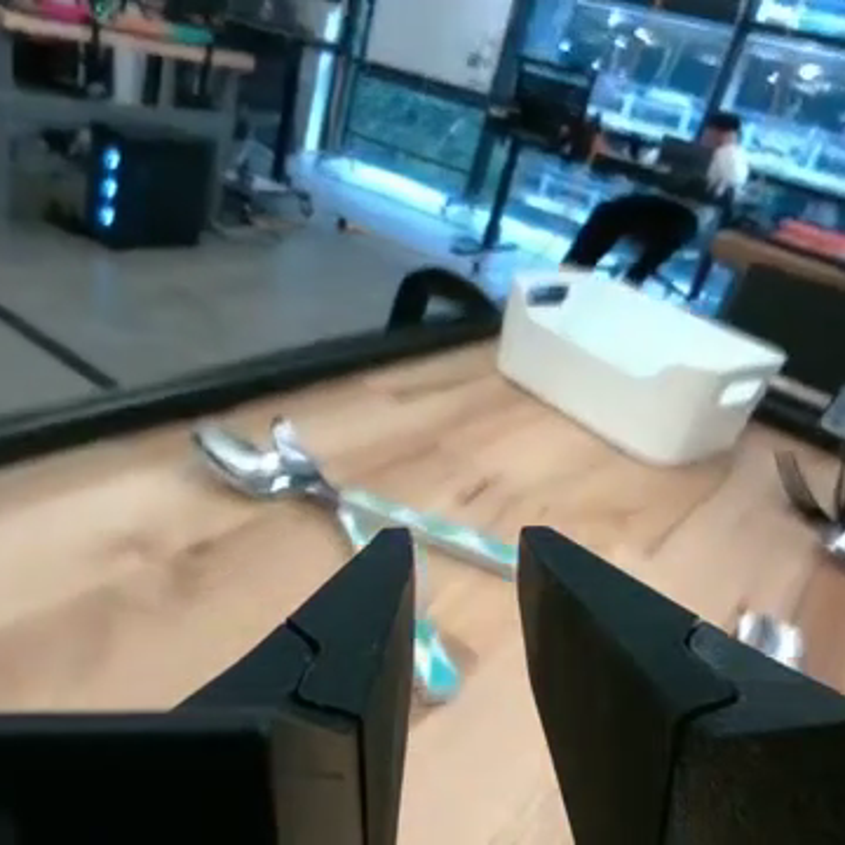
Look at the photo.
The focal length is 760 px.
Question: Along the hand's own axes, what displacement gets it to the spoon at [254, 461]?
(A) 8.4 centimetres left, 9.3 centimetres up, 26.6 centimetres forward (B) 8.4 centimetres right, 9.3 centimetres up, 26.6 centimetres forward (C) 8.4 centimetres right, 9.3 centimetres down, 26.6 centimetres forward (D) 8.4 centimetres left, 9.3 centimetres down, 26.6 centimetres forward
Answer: (D) 8.4 centimetres left, 9.3 centimetres down, 26.6 centimetres forward

